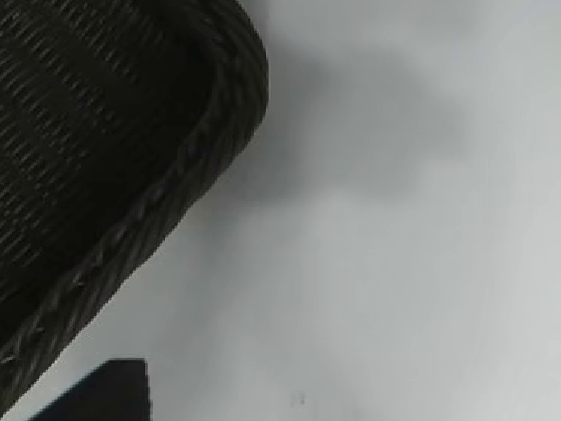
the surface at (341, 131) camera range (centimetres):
33
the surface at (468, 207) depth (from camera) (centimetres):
31
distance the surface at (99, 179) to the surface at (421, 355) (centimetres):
17
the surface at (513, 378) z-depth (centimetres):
30
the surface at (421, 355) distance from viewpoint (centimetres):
32
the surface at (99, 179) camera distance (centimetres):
36
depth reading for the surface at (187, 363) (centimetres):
35
